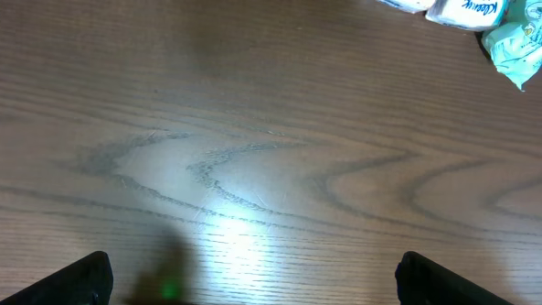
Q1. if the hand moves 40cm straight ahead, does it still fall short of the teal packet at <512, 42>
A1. nope

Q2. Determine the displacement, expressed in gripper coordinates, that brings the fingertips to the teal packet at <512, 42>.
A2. right: 8.6in, up: 2.2in, forward: 7.7in

